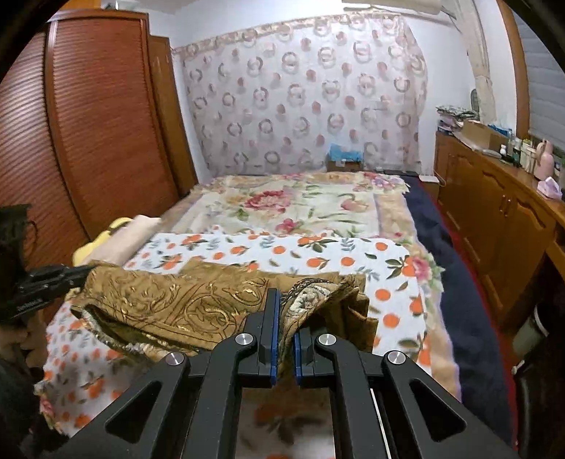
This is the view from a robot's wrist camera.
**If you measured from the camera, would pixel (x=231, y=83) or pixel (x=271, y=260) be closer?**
Pixel (x=271, y=260)

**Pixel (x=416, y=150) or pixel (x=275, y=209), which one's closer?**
Pixel (x=275, y=209)

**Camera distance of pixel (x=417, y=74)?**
~4.3 feet

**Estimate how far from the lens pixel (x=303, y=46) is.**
~4.8 feet

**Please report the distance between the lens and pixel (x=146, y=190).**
~3.8 feet

